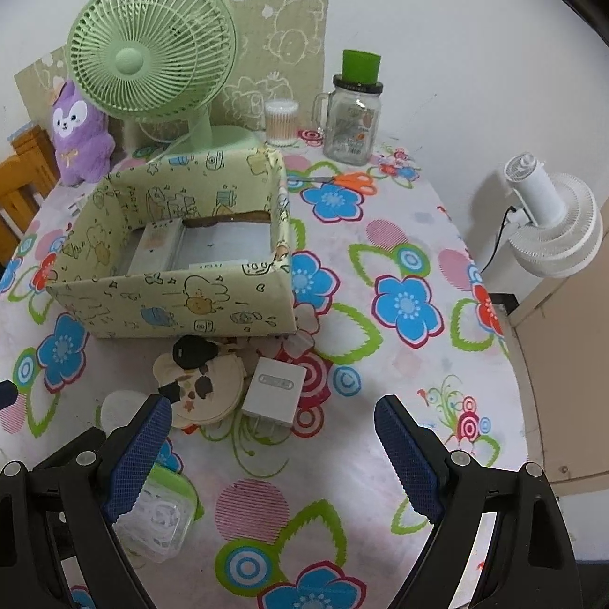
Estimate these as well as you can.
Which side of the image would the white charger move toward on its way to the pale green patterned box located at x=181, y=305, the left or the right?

left

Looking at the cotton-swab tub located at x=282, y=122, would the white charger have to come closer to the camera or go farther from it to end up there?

farther

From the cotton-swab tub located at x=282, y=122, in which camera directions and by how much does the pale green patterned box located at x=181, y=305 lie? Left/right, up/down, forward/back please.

left 8.1 cm, down 30.9 cm, back 18.7 cm

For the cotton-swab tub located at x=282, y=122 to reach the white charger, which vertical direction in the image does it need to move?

down

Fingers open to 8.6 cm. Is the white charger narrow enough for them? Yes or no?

yes

